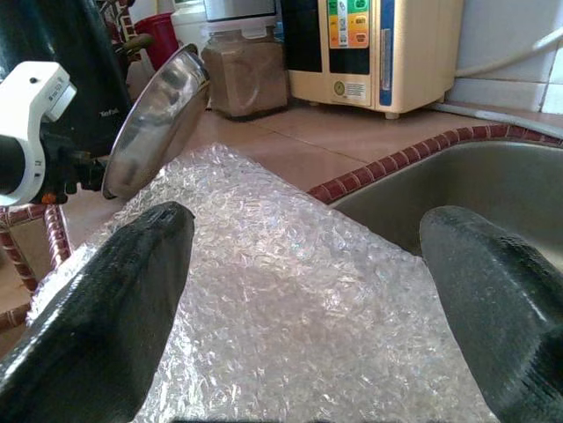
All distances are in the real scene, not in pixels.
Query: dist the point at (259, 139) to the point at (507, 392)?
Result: About 17.1 inches, straight-line.
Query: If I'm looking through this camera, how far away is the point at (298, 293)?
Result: 6.8 inches or so.
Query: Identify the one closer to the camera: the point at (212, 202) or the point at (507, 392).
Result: The point at (507, 392).
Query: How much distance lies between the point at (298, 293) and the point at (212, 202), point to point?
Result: Roughly 3.4 inches.
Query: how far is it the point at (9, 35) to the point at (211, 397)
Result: Somewhere around 19.3 inches.
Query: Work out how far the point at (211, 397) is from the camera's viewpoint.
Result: 5.5 inches.
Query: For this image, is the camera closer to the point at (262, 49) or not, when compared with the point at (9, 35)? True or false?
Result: false
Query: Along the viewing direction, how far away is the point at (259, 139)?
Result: Its depth is about 18.7 inches.
